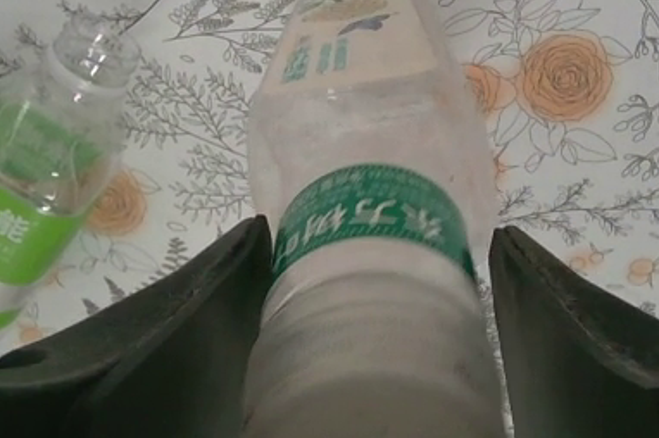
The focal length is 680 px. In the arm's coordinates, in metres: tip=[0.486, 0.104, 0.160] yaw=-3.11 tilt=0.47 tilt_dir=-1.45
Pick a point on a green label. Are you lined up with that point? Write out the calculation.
Green label: pixel (361, 200)
Going straight down, the gripper lands at: (378, 232)
Gap right in the image ≈ -0.001 m
Gap up in the image ≈ 0.018 m
Image right, in the arm's axes = (cos(yaw), sin(yaw)) = (cos(-3.11), sin(-3.11)) = (-1.000, -0.032)
Image up, in the arm's axes = (-sin(yaw), cos(yaw)) = (0.032, -1.000)
Move = gap right * image right + gap up * image up = -0.001 * (-1.000, -0.032) + 0.018 * (0.032, -1.000) = (0.002, -0.018) m
New position = tip + move = (0.486, 0.104) + (0.002, -0.018) = (0.488, 0.086) m
Length of the move = sqrt(0.002^2 + (-0.018)^2) = 0.018 m
Lined up (within 0.02 m)? 0.018 < 0.02, so yes
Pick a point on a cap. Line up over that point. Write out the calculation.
Cap: pixel (373, 388)
Going straight down, the gripper lands at: (378, 232)
Gap right in the image ≈ 0.003 m
Gap up in the image ≈ 0.007 m, ignoring height (the point only appears below the landing spot because of the viewpoint)
Image right, in the arm's axes = (cos(yaw), sin(yaw)) = (cos(-3.11), sin(-3.11)) = (-1.000, -0.032)
Image up, in the arm's axes = (-sin(yaw), cos(yaw)) = (0.032, -1.000)
Move = gap right * image right + gap up * image up = 0.003 * (-1.000, -0.032) + 0.007 * (0.032, -1.000) = (-0.003, -0.007) m
New position = tip + move = (0.486, 0.104) + (-0.003, -0.007) = (0.483, 0.097) m
Length of the move = sqrt((-0.003)^2 + (-0.007)^2) = 0.008 m
Lined up already (within 0.02 m)? 0.008 < 0.02, so yes
